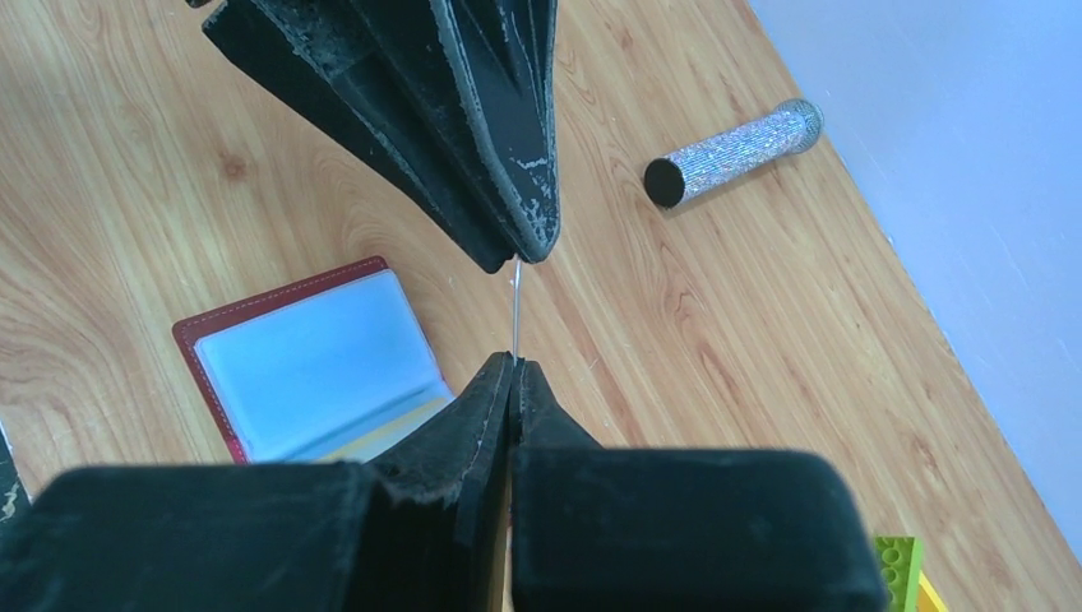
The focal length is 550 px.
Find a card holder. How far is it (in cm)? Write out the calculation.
Position in the image: (309, 357)
Edge pixels: (214, 417), (417, 323)
Apparent size = sqrt((417 - 214)^2 + (417 - 323)^2) = 224 px
Physical size: about 10.0 cm
Distance from the camera = focal length * physical size / apparent size = 550 * 10.0 / 224 = 24.6 cm
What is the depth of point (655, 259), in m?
0.405
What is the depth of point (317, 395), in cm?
25.1
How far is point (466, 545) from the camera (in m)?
0.062
